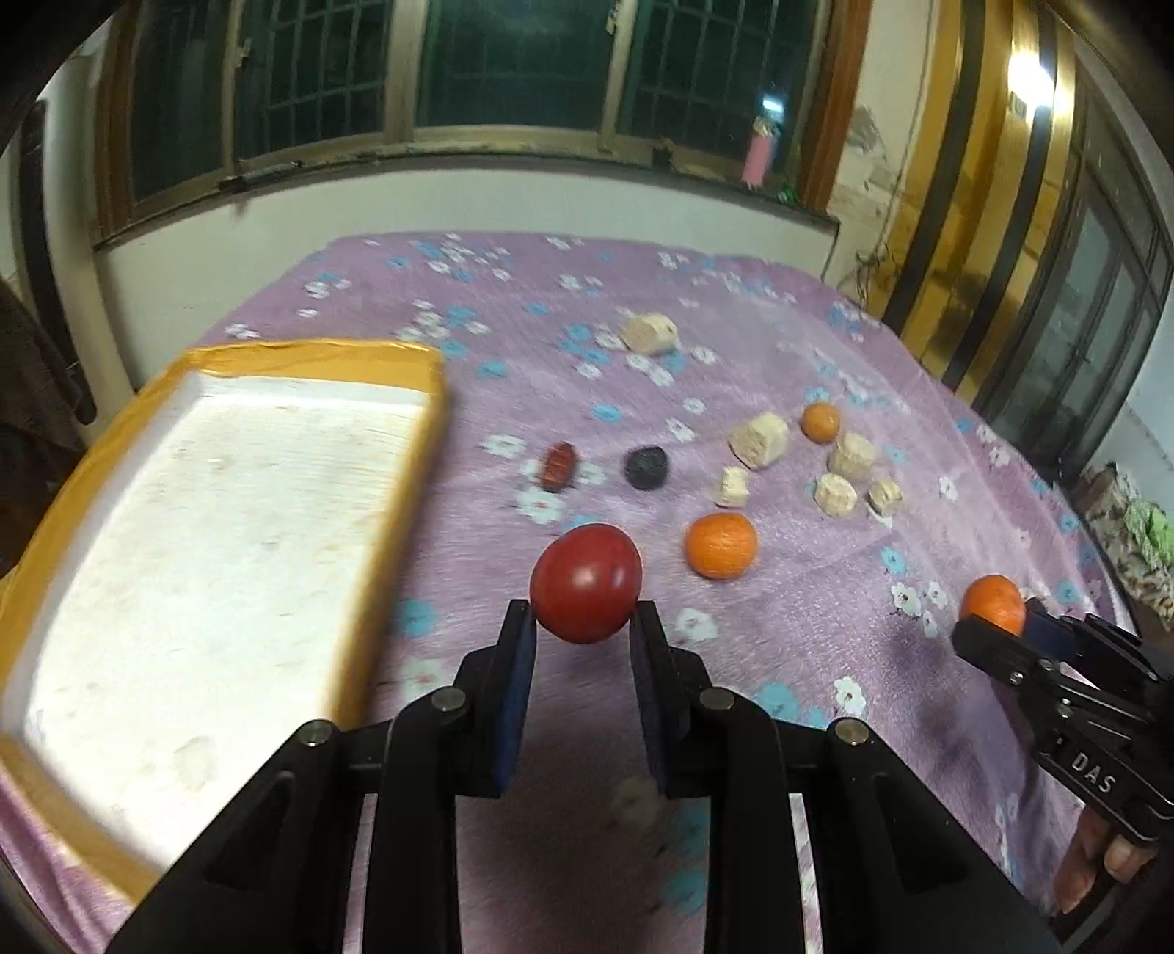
**Question:** Check whether the width of the red tomato is under 60 millimeters. True or false?
**Answer:** true

**Question:** Farther one, the red tomato or the yellow-rimmed white tray?
**Answer:** The yellow-rimmed white tray is more distant.

**Question:** What is the distance between the yellow-rimmed white tray at 197,597 and the red tomato at 585,581, measured point to point?
**Answer:** Looks like 192 millimeters.

